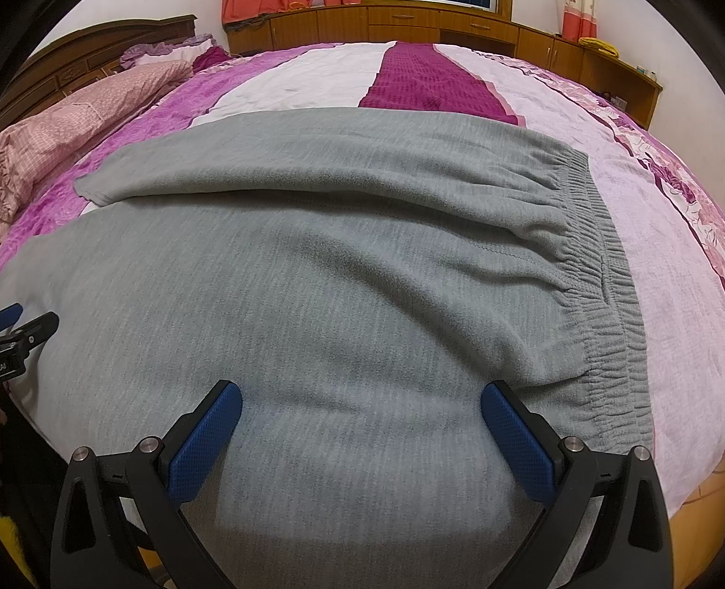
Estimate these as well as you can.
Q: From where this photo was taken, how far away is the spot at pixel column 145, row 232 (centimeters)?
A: around 14.0 centimeters
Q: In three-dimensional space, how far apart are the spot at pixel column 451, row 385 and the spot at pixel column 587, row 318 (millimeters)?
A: around 77 millimeters
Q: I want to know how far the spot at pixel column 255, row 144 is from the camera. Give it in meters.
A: around 0.211 meters
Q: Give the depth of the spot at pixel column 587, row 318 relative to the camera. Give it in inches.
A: around 4.0 inches
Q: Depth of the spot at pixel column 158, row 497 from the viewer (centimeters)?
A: around 3.9 centimeters
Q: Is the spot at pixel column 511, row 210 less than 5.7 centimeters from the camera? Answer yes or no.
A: no
